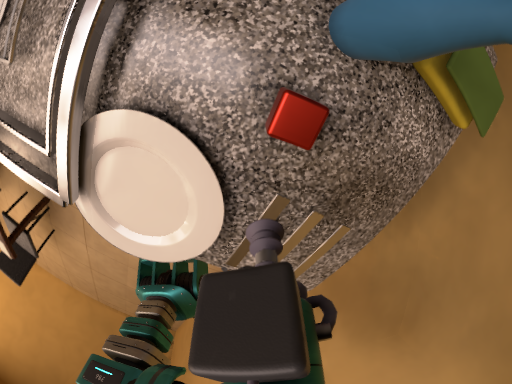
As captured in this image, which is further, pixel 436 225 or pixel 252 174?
pixel 436 225

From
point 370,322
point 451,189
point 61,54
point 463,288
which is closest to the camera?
point 61,54

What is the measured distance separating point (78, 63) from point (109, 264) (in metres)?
2.51

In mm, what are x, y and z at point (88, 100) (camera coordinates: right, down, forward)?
(-215, -117, 191)

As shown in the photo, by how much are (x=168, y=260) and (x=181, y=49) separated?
316 mm

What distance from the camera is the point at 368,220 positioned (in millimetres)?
308

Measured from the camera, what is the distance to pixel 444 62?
0.14m

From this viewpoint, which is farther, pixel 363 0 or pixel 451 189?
pixel 451 189

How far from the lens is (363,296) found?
55.6 centimetres

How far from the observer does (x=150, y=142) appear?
0.21m

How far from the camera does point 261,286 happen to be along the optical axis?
57mm

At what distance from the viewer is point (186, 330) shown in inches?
93.03

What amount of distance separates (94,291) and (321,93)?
382.4 centimetres

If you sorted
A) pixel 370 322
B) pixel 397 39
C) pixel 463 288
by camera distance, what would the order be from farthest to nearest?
pixel 370 322
pixel 463 288
pixel 397 39

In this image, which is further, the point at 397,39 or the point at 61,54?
the point at 61,54

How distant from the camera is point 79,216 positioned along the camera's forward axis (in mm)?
1502

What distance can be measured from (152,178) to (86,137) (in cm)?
11.0

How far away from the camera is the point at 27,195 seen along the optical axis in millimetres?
1355

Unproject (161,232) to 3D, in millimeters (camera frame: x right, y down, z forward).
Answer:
(-150, 64, 308)

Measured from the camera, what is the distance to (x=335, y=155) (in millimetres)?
245

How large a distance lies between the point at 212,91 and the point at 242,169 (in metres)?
0.10

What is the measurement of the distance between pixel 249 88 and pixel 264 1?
0.10 metres

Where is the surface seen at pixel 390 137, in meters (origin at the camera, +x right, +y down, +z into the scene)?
(0.176, -0.071, 0.230)
